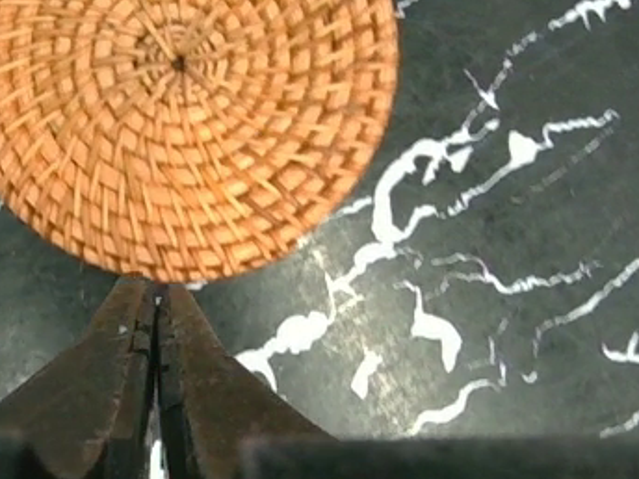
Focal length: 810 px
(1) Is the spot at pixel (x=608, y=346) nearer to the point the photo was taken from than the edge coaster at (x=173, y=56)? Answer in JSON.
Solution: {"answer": false}
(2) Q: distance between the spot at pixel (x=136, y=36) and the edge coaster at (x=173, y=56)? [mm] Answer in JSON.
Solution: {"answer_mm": 10}
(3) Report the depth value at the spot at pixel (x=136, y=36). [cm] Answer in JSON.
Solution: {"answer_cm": 18.3}
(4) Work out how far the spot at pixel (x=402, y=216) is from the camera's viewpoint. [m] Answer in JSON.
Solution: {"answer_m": 0.205}
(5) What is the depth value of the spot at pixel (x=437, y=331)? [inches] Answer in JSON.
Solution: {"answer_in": 8.2}
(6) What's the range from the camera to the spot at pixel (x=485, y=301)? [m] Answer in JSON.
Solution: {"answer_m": 0.211}
